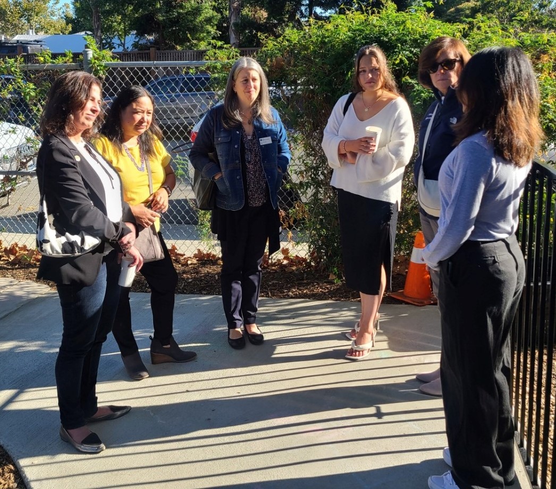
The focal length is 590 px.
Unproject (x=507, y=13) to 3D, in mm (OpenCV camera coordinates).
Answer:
(9821, -9923, 25312)

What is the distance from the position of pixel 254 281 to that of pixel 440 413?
5.27 ft

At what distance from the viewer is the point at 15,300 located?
5.35m

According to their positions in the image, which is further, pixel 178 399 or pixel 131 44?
pixel 131 44

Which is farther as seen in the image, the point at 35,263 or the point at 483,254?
the point at 35,263

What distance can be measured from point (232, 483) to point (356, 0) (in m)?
4.59

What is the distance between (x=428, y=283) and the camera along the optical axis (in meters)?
4.92

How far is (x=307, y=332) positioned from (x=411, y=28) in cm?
256

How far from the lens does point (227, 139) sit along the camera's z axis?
4.03 m

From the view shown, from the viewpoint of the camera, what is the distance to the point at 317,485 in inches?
109

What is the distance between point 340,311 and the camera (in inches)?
192

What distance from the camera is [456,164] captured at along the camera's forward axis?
90.5 inches

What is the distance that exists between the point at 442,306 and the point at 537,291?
449 mm

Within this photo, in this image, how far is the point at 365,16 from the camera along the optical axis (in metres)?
5.11

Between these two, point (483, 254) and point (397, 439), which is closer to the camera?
point (483, 254)

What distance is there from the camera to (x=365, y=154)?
12.3 ft

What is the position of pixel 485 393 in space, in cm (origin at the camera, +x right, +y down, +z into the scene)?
(86, 61, 244)

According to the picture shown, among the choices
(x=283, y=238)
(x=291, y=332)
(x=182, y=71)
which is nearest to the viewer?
(x=291, y=332)

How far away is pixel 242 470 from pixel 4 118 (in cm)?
556

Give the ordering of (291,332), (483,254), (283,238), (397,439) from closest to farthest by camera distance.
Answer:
1. (483,254)
2. (397,439)
3. (291,332)
4. (283,238)

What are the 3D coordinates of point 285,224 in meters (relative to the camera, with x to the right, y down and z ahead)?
(0.07, -0.19, 5.79)

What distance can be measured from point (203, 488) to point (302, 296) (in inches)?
104

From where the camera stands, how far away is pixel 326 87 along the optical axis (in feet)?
16.3
